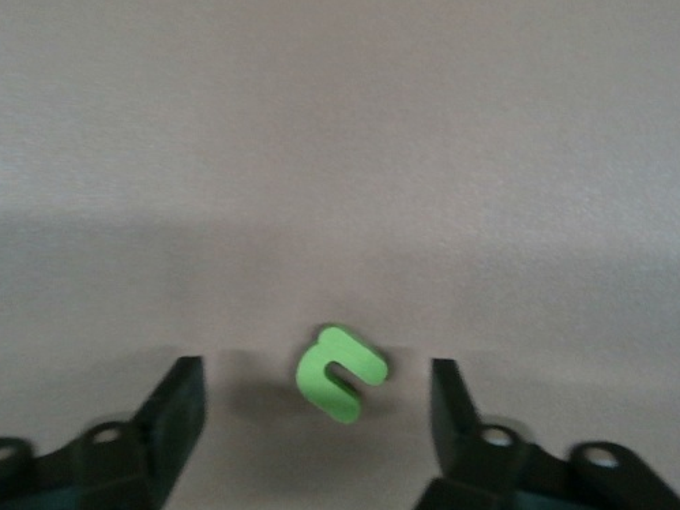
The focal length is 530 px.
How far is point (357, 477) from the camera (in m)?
0.168
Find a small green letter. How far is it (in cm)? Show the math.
Location: (337, 347)
Opposite edges: (316, 406), (361, 343)
Span in pixels = √((361 − 316)² + (406 − 343)²) = 77 px
Physical span ≈ 2.4 cm
Depth = focal length × physical span / span in pixels = 530 × 2.4 / 77 = 16.5 cm
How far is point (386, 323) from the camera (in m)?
0.171
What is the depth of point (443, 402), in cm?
13.4
